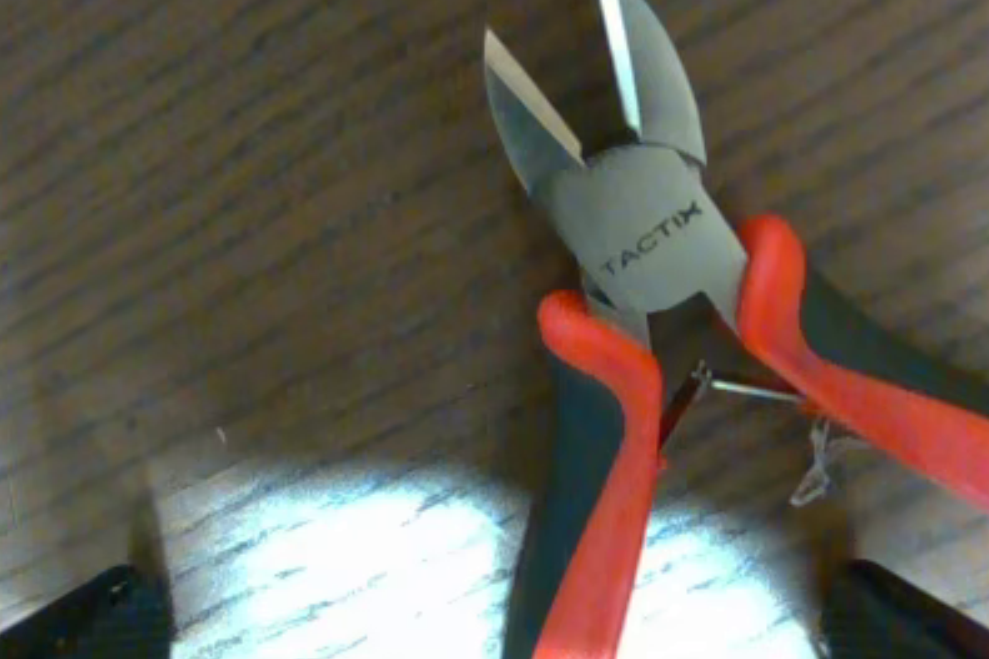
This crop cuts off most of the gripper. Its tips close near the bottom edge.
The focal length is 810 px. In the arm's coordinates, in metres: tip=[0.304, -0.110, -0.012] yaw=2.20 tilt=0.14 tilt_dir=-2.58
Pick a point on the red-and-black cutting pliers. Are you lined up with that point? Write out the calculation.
Red-and-black cutting pliers: pixel (650, 238)
Going straight down, the gripper lands at: (477, 620)
Gap right in the image ≈ 0.015 m
Gap up in the image ≈ 0.048 m
Image right, in the arm's axes = (cos(yaw), sin(yaw)) = (cos(2.20), sin(2.20)) = (-0.589, 0.808)
Image up, in the arm's axes = (-sin(yaw), cos(yaw)) = (-0.808, -0.589)
Move = gap right × image right + gap up × image up = 0.015 × (-0.589, 0.808) + 0.048 × (-0.808, -0.589) = (-0.048, -0.016) m
New position = tip + move = (0.304, -0.110) + (-0.048, -0.016) = (0.256, -0.126) m
Length of the move = √((-0.048)² + (-0.016)²) = 0.051 m
Lined up (within 0.02 m)? 0.051 ≥ 0.02, so no
